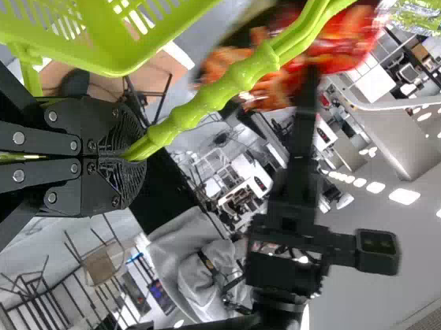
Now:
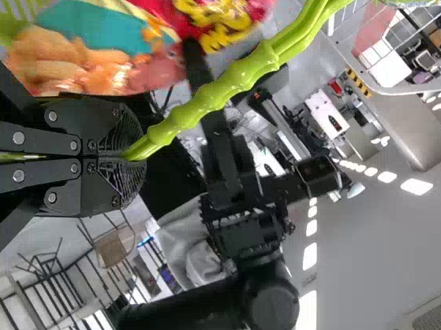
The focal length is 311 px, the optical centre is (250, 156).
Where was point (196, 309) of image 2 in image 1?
moved
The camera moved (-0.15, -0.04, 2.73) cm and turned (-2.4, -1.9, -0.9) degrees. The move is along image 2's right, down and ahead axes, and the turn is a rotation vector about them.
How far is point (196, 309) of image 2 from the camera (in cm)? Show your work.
In image 1: it moved, so can't triangulate
Depth: about 39.0 cm
